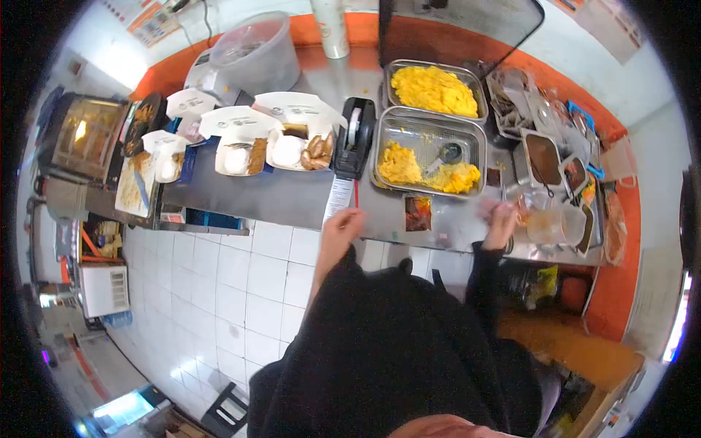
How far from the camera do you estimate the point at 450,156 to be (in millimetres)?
560

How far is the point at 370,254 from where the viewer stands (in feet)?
4.587

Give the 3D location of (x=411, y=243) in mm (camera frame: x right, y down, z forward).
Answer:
(141, 60, 577)

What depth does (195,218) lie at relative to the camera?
38.28 inches

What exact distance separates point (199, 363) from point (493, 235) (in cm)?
254.9

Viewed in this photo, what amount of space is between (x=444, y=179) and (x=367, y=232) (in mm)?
250

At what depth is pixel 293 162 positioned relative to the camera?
0.585m

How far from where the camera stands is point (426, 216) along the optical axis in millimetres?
560

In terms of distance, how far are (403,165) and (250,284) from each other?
1440mm

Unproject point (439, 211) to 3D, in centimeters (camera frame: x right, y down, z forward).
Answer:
(21.5, -2.2, 56.1)

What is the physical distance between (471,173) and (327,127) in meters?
0.419

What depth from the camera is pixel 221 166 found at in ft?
1.871

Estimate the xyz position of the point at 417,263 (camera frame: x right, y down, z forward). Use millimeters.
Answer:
(386, 280, 1392)

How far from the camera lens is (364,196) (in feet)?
2.000

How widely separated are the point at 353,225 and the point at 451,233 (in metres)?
0.318

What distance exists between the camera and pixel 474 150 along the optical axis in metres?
0.546

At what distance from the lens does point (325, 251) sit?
0.378 m
